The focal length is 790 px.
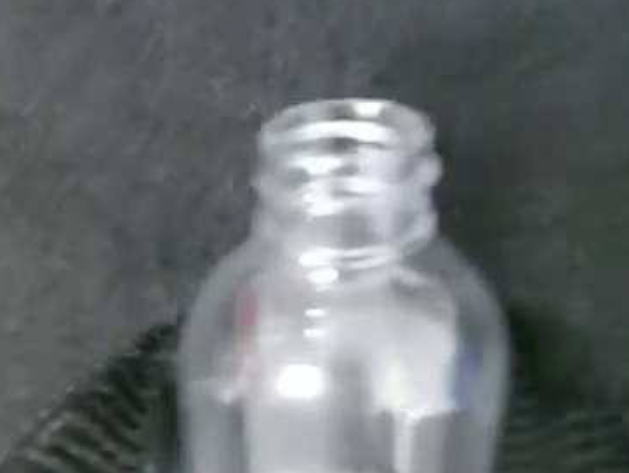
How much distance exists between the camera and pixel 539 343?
122 millimetres

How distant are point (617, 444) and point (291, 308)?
4.4 centimetres

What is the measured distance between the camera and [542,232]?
0.11m

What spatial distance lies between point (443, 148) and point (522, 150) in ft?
0.03

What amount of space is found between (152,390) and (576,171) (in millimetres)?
65

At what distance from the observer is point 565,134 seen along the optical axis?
0.10 m

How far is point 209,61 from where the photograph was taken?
0.10 meters

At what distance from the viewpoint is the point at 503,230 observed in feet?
0.37

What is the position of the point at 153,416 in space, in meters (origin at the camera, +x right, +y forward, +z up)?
(-0.022, 0.105, -0.024)

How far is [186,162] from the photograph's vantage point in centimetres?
11.1

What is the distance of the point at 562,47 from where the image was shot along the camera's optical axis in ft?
0.33

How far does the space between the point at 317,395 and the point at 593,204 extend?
0.05 meters

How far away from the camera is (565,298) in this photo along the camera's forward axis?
117 mm

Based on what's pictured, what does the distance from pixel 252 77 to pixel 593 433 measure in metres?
0.06

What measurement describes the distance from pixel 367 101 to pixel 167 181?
0.03 metres

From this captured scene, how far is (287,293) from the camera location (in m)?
0.10

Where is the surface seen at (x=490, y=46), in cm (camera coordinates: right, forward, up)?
(2.2, 10.0, 2.4)

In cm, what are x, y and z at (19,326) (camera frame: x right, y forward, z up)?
(-4.8, 12.8, -1.5)
